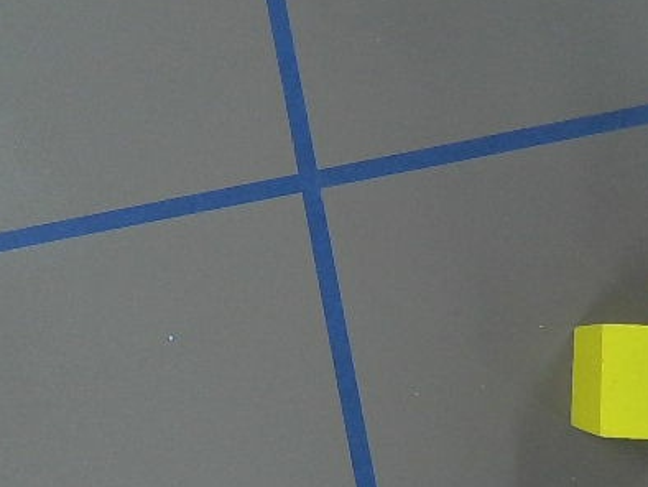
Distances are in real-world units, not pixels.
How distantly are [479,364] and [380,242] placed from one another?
0.080 m

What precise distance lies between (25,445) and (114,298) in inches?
3.52

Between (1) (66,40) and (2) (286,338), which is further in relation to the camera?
(1) (66,40)

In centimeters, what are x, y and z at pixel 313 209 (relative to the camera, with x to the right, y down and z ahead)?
(-0.6, -1.7, 39.8)

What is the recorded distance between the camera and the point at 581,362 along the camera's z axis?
0.365 m

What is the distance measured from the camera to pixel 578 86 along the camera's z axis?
397mm

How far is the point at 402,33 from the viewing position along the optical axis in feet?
1.336

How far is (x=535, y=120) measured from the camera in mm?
396

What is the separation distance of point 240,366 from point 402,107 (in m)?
0.158

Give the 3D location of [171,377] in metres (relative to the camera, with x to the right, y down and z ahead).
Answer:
(-0.079, 0.069, 0.392)

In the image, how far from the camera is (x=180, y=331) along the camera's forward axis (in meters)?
0.395

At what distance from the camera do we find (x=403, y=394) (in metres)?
0.383

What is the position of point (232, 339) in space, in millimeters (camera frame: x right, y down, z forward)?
(-47, 50, 392)

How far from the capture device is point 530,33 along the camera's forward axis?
15.84 inches

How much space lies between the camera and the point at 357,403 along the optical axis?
1.258 feet

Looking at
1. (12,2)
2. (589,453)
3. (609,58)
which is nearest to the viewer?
(589,453)

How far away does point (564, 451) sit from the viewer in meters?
0.374

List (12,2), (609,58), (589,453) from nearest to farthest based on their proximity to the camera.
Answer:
(589,453) → (609,58) → (12,2)

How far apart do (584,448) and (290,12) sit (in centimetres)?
27.1

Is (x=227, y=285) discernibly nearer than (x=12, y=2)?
Yes

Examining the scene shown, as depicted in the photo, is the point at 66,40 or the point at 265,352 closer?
the point at 265,352

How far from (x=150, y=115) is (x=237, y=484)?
0.198 m

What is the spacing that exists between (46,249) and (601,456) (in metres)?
0.304
